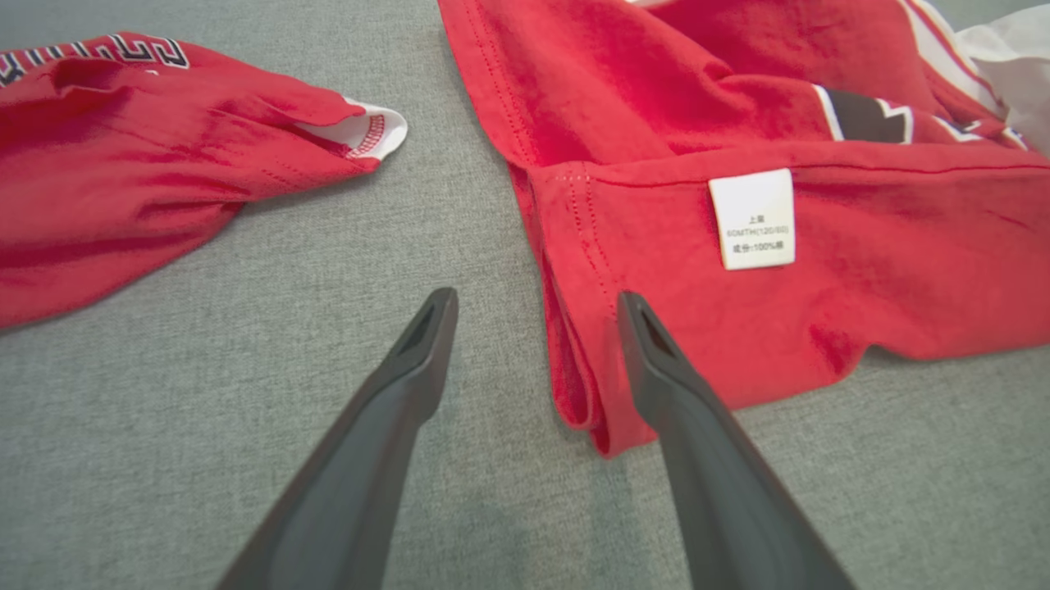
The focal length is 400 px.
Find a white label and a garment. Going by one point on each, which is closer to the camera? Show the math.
White label: at (752, 197), depth: about 13.5 cm
Garment: at (643, 101), depth: about 16.5 cm
Compare the depths: 13.5 < 16.5
Closer: white label
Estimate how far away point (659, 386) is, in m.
0.08
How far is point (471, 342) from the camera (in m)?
0.13
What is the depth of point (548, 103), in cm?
15.8
